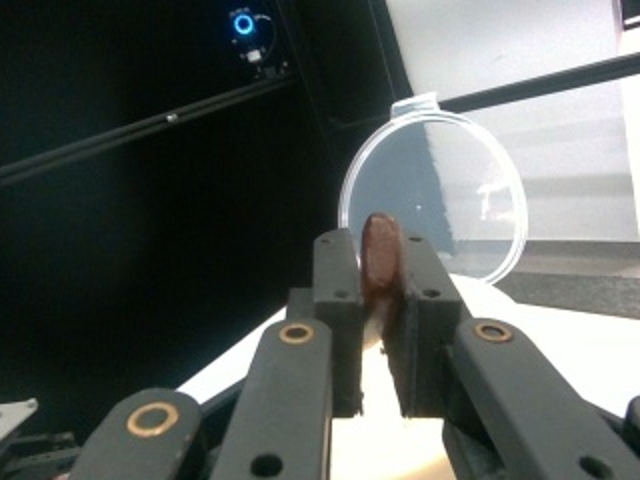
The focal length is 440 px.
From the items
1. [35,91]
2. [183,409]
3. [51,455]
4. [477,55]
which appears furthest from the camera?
[477,55]

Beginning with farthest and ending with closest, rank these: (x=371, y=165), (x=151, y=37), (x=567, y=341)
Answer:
(x=151, y=37), (x=567, y=341), (x=371, y=165)

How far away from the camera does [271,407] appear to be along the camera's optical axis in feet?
0.183

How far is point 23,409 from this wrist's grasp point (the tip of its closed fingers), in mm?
401

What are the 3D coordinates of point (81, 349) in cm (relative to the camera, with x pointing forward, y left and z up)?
(113.1, 61.7, -28.2)

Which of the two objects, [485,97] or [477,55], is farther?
[477,55]

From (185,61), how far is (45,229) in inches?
24.12

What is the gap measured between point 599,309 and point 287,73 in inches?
53.24

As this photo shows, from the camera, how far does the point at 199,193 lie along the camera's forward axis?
132.6 cm

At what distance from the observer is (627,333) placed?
44.8 centimetres

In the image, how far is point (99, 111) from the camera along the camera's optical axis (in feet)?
3.721

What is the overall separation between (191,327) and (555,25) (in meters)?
1.520

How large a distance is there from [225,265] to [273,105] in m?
0.569

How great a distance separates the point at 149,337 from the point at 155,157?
51.2cm

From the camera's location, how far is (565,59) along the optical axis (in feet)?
4.675

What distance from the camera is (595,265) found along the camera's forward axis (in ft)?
5.571

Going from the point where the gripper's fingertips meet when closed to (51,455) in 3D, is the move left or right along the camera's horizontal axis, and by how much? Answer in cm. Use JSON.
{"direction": "left", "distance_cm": 25.0}

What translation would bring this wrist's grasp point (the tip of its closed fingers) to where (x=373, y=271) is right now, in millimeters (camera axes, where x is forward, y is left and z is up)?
(-25, 1, 0)

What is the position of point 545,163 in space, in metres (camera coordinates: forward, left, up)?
(1.670, -0.878, 0.301)

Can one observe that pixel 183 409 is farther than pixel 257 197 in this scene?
No

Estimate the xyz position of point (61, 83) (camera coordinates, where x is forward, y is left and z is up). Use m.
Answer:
(1.078, 0.639, 0.388)

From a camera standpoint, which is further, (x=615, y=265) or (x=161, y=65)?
(x=615, y=265)

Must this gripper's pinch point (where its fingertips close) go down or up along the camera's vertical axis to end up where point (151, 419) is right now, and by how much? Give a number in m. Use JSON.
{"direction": "down", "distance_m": 0.017}

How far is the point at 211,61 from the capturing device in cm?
134.9

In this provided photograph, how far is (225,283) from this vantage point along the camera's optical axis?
4.606 feet

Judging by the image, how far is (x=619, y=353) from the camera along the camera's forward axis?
0.430 m

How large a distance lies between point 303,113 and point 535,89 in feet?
2.619
